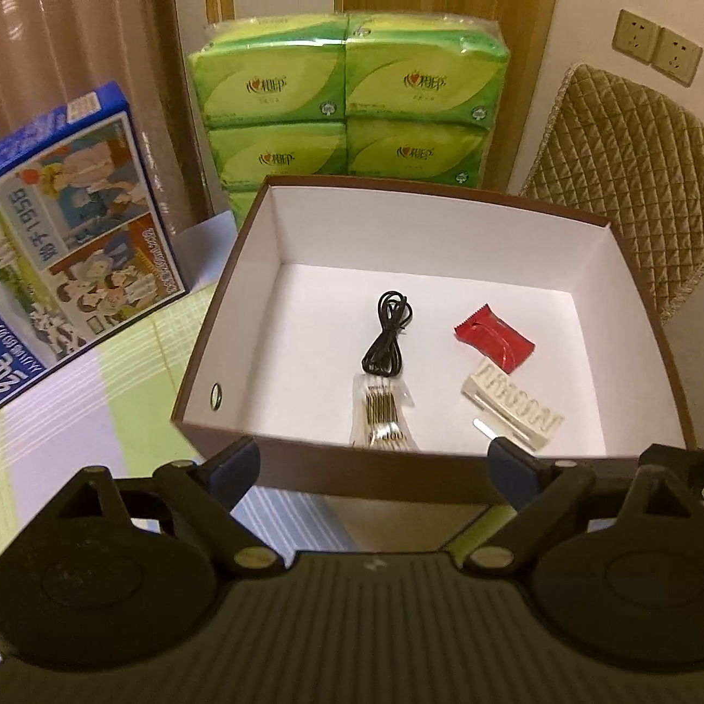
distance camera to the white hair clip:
12.2 inches
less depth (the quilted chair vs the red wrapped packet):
the red wrapped packet
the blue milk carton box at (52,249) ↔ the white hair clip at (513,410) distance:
16.5 inches
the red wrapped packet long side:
2.7 inches
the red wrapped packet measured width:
1.5 inches
